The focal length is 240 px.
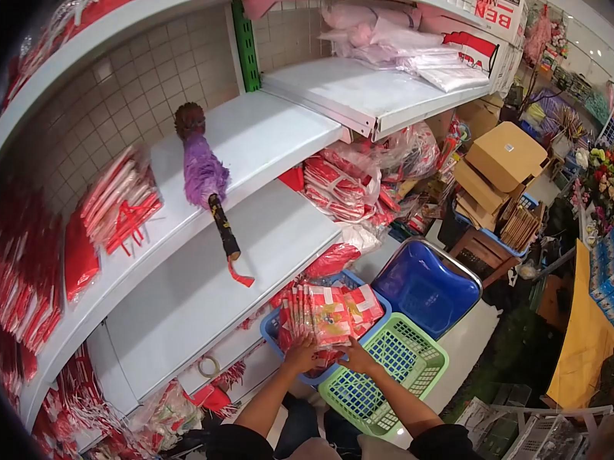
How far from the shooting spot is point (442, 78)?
48.1cm

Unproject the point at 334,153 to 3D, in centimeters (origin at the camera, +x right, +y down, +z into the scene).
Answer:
(9.5, -27.8, 81.8)

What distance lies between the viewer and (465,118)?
41.80 inches

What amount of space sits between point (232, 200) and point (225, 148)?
13.0 centimetres

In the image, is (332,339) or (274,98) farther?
(332,339)

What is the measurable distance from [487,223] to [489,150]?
30.7cm

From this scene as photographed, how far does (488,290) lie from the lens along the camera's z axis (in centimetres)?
140.3

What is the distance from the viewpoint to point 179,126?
42.0cm

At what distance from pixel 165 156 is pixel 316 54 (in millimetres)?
583

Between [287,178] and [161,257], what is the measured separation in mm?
579

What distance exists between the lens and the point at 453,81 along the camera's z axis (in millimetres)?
488

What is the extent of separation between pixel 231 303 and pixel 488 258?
1102 mm

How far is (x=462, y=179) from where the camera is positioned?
77.5cm

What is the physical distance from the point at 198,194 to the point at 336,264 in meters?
0.56

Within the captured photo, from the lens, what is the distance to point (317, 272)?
2.569 ft

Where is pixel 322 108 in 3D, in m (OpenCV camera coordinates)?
(0.029, -0.259, 0.454)

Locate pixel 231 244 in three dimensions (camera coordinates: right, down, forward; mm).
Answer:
(-91, 17, 271)

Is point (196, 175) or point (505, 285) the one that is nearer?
point (196, 175)

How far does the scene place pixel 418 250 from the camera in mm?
709

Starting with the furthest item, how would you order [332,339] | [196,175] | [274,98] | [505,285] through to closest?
[505,285] > [332,339] > [274,98] > [196,175]

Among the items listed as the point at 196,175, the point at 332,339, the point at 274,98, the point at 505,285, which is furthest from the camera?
the point at 505,285

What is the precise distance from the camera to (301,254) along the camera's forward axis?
656 millimetres
